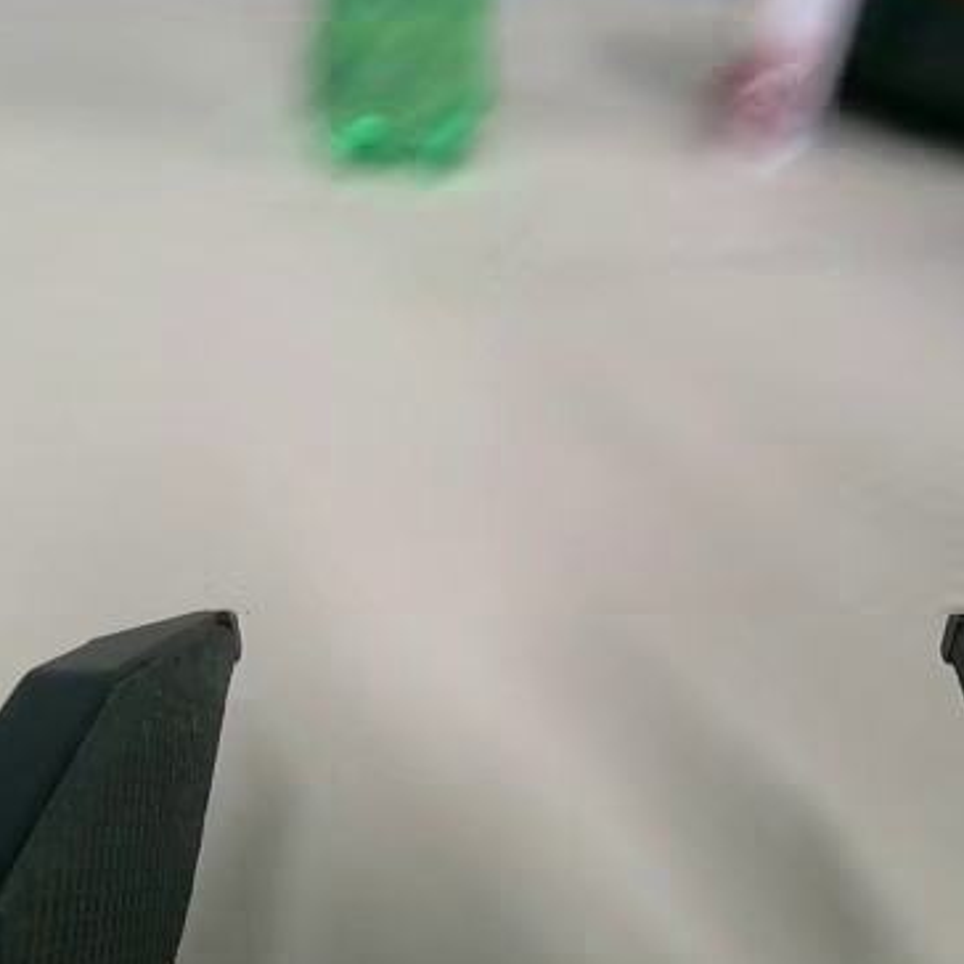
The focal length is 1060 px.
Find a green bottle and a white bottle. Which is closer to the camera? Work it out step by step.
Green bottle: at (409, 46), depth ≈ 32.6 cm
White bottle: at (798, 46), depth ≈ 37.8 cm
Depths: 32.6 < 37.8
Closer: green bottle
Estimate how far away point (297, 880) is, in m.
0.135
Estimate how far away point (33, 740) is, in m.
0.070
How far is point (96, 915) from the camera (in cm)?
6.9
